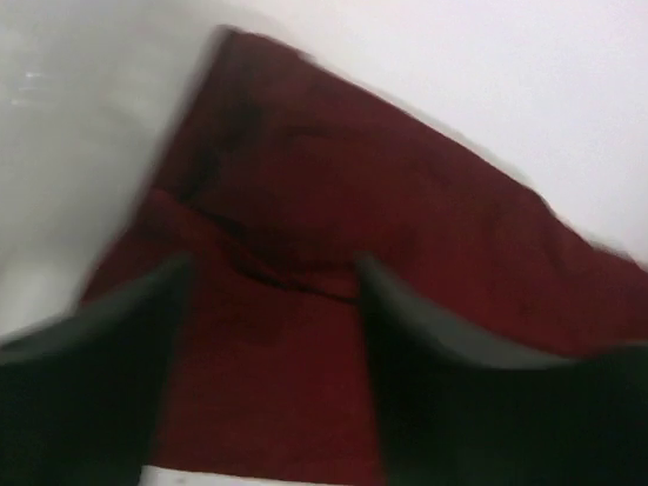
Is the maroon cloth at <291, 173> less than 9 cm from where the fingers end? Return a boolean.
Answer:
true
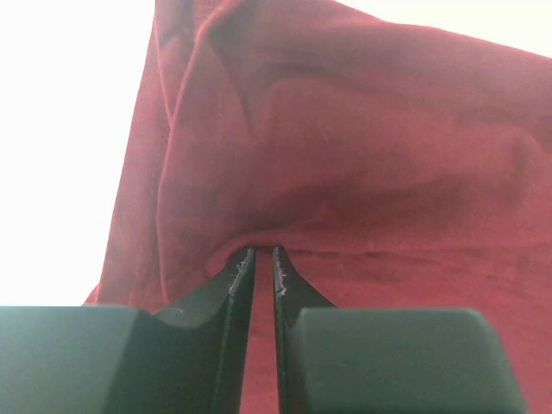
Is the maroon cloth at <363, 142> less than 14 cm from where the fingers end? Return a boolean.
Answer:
true
